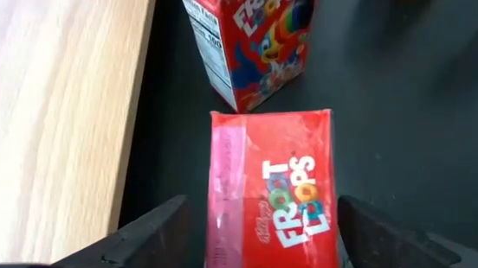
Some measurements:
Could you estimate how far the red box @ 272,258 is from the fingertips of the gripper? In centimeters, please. About 2.6 cm.
